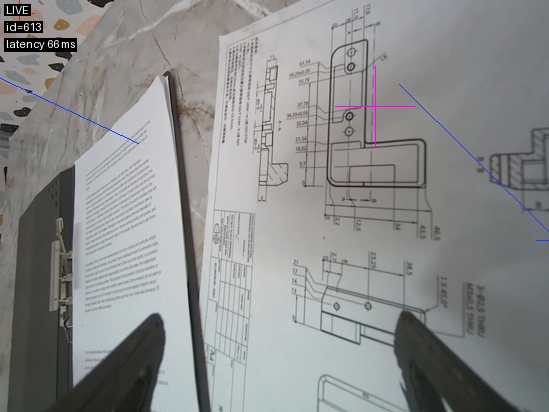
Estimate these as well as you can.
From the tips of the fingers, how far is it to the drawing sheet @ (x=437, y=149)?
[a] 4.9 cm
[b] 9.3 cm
b

